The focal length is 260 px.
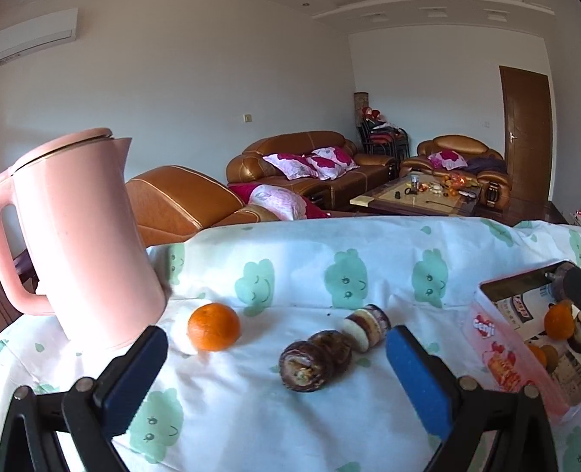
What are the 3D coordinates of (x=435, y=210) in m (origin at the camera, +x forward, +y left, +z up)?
(1.414, -0.878, 0.164)

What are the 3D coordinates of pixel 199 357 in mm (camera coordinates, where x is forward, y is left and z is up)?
(202, 79, -105)

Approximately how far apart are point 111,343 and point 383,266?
0.29 metres

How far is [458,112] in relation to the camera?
3158mm

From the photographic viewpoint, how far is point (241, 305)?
273mm

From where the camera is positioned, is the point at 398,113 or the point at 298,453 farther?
the point at 398,113

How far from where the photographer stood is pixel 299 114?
10.505ft

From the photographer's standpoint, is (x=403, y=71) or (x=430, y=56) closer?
(x=430, y=56)

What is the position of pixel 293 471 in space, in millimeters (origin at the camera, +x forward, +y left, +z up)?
(108, -4, -138)

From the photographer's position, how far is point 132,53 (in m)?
1.55

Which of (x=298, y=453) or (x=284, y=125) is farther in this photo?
(x=284, y=125)

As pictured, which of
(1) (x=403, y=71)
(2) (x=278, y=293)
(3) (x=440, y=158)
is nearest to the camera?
(2) (x=278, y=293)

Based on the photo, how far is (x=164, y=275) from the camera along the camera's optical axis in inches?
12.24

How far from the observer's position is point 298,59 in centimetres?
301.1

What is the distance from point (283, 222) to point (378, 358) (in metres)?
0.19

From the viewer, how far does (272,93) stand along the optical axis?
9.234ft

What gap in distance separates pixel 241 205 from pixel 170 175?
0.39 meters

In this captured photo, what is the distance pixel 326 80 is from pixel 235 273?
4.08 m

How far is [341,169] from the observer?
2754mm

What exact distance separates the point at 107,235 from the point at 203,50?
2.71 metres

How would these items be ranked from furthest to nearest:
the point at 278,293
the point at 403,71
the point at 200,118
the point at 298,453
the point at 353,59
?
the point at 353,59 > the point at 403,71 > the point at 200,118 > the point at 278,293 > the point at 298,453

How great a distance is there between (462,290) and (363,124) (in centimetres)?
413.8

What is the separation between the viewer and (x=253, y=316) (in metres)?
0.25
